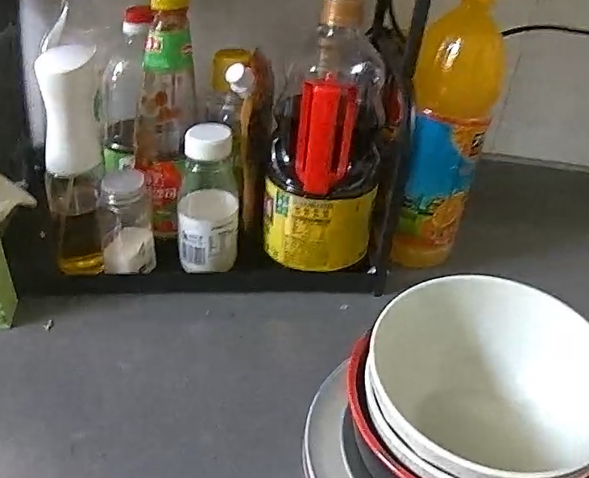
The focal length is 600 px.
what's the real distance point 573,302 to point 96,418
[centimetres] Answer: 48.9 cm.
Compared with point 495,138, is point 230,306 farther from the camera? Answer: Nope.
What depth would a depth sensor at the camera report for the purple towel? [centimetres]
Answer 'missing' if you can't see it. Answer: missing
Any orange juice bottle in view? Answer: Yep.
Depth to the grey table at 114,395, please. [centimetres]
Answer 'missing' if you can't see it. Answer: 46.2 cm.
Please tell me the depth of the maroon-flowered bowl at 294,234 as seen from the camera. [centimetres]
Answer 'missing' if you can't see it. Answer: missing
